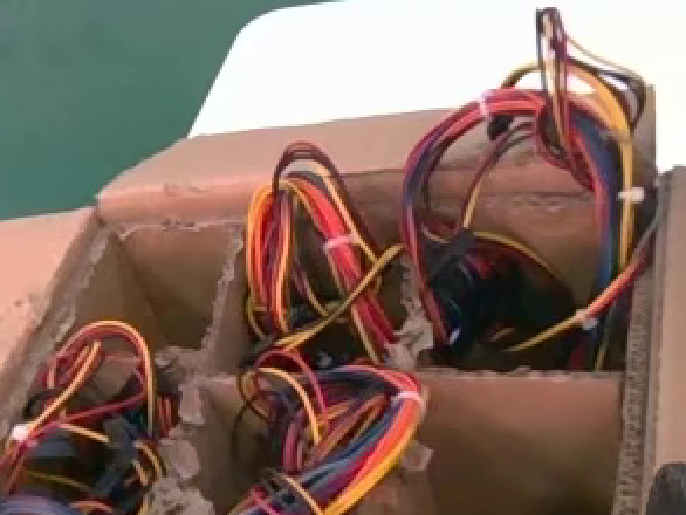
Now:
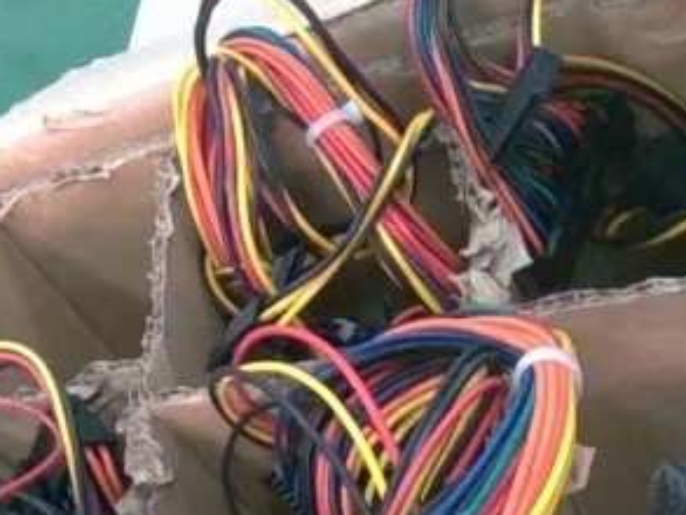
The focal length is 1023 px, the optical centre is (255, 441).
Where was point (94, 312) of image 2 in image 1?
[163, 310]
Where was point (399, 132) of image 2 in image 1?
[376, 256]
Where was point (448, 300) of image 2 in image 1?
[381, 357]
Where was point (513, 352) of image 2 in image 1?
[396, 390]
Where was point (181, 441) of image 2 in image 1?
[213, 403]
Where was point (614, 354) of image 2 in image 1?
[459, 406]
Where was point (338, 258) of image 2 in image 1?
[326, 320]
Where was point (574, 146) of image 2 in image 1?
[479, 284]
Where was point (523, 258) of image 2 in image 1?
[429, 343]
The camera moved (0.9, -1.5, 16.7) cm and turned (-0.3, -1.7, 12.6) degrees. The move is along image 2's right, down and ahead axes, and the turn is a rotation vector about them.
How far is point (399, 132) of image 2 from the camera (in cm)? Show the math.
In image 1: (376, 256)
Lens distortion: small
Without the rotation = (376, 256) rotated by (0.3, 1.7, -12.6) degrees = (363, 224)
Disparity in y = 224 - 132 = 92 px
Pixels from centre = 224 - 441 = -217 px
Depth = (focal length * move down - pixels from centre * move ahead) / disparity = (1023 * (-1.5) - (-217) * 16.7) / 92 = (-1534.5 - (-3623.9)) / 92 = 2089.4 / 92 = 22.7 cm
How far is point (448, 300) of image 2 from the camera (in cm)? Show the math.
In image 1: (381, 357)
Lens distortion: small
Without the rotation = (381, 357) rotated by (0.3, 1.7, -12.6) degrees = (390, 322)
Disparity in x = 390 - 448 = -58 px
Pixels from centre = 390 - 255 = 135 px
Depth = (focal length * move right - pixels from centre * move ahead) / disparity = (1023 * 0.9 - 135 * 16.7) / (-58) = (920.7 - 2254.5) / (-58) = -1333.8 / (-58) = 23.0 cm
